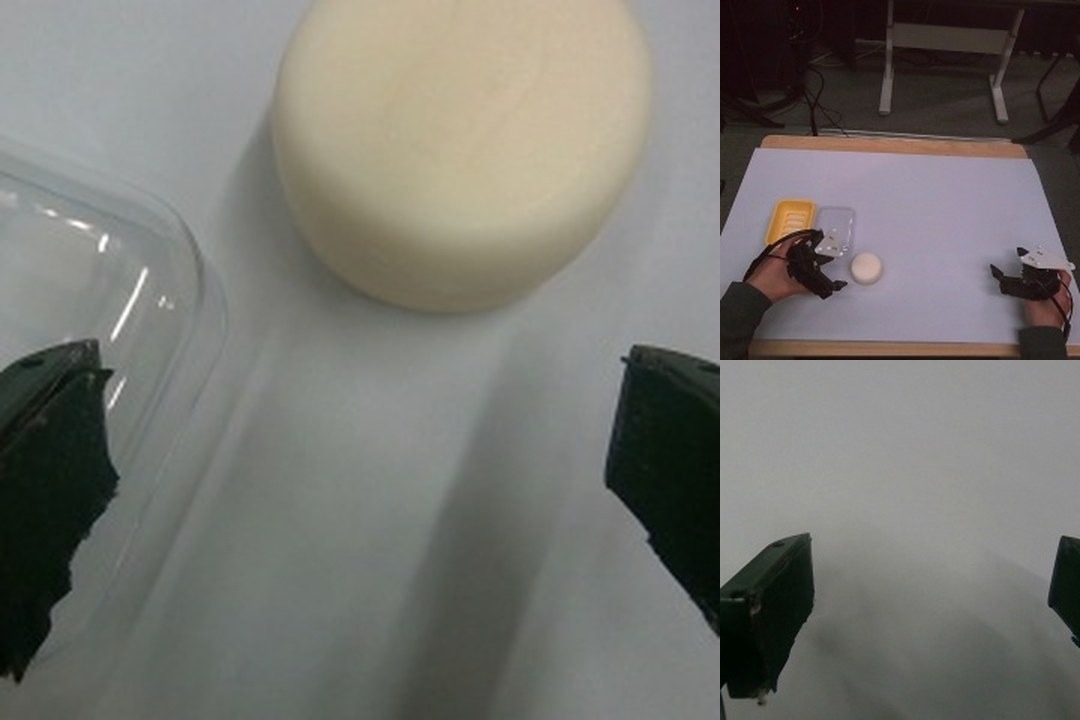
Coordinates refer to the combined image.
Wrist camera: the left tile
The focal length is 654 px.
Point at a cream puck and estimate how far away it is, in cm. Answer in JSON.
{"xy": [463, 142], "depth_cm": 10.3}
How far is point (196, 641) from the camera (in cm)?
12.5
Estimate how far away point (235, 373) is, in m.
0.137
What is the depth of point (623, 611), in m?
0.120
